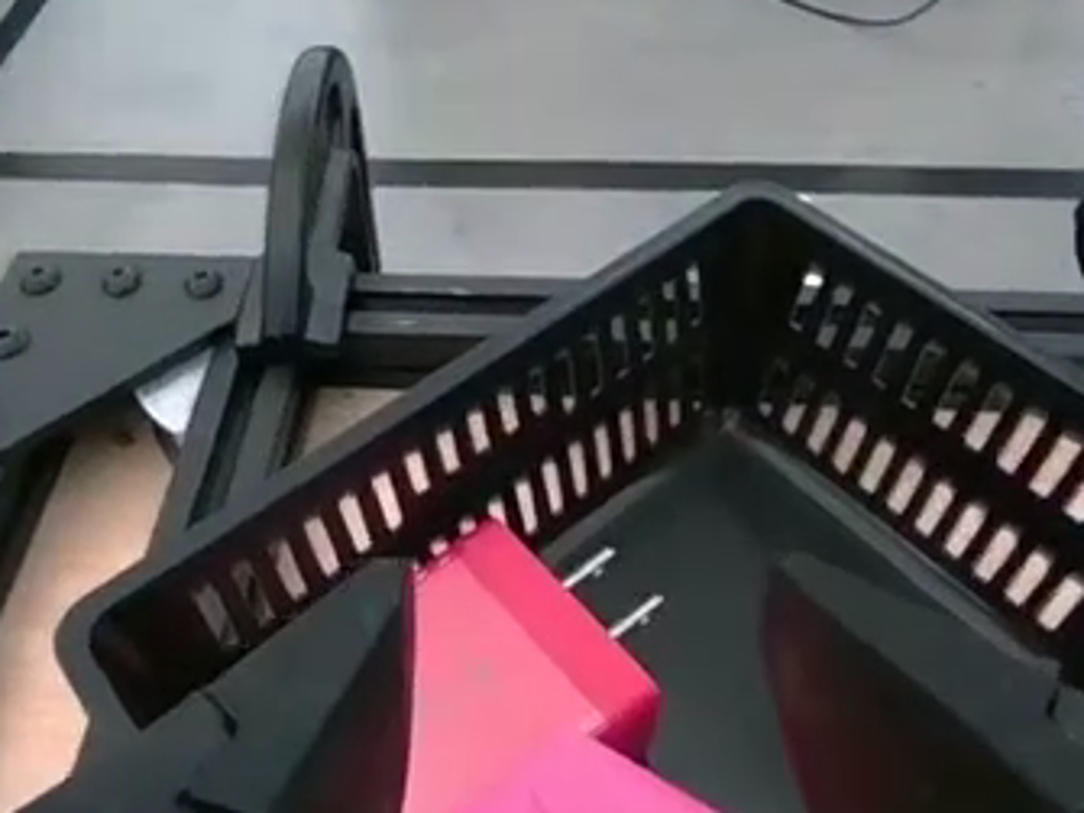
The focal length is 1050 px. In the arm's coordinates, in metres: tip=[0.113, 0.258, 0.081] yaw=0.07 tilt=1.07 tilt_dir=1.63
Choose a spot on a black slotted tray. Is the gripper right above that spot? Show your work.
Black slotted tray: pixel (965, 448)
Going straight down, the gripper lands at: (560, 757)
Error right in the picture ≈ 0.079 m
Error up in the picture ≈ 0.064 m
Picture right, in the arm's axes = (cos(yaw), sin(yaw)) = (cos(0.07), sin(0.07)) = (0.998, 0.070)
Picture up, in the arm's axes = (-sin(yaw), cos(yaw)) = (-0.070, 0.998)
Move = error right * picture right + error up * picture up = 0.079 * (0.998, 0.070) + 0.064 * (-0.070, 0.998) = (0.074, 0.069) m
Goal = tip + move = (0.113, 0.258) + (0.074, 0.069) = (0.187, 0.327) m
Length of the move = sqrt(0.074^2 + 0.069^2) = 0.101 m
Lined up (within 0.02 m)? 0.101 >= 0.02, so no
